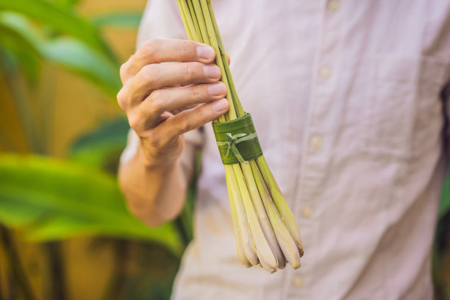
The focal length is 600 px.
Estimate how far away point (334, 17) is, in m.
0.748
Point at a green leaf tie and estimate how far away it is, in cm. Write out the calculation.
Pixel: (237, 140)
Opposite edges: (228, 121), (247, 161)
Apparent span = sqrt((247 - 228)^2 + (161 - 121)^2) = 44 px
True span ≈ 4.0 cm
Depth = focal length * true span / apparent span = 600 * 4.0 / 44 = 54.5 cm
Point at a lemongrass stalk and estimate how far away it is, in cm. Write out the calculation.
Pixel: (255, 226)
Opposite edges: (234, 164), (271, 272)
Apparent span = sqrt((271 - 234)^2 + (272 - 164)^2) = 114 px
True span ≈ 10.7 cm
Depth = focal length * true span / apparent span = 600 * 10.7 / 114 = 56.3 cm
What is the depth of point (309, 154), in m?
0.754
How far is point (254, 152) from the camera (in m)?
0.553
